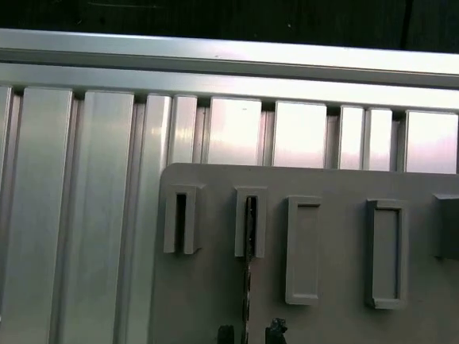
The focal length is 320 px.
Query: How long is the small grey slotted block seen at <388, 216> from one end to the other? Answer in centimeters. Just the number.
Result: 5.9
